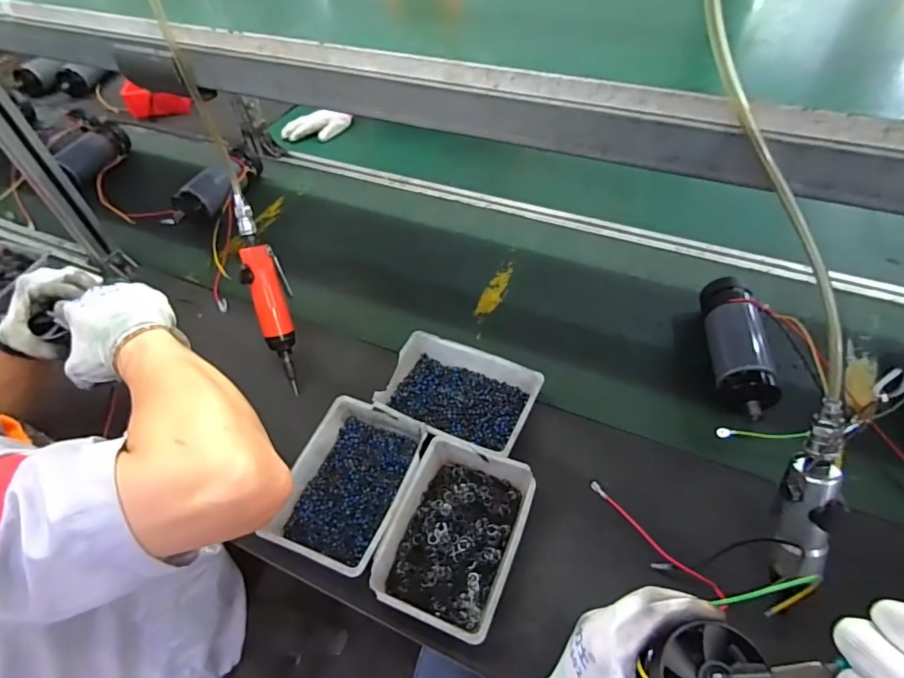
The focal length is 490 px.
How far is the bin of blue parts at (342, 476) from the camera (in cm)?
62.2
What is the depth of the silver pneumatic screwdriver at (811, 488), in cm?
42.4
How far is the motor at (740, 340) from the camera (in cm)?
71.9
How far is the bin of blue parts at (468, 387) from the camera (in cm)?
68.3
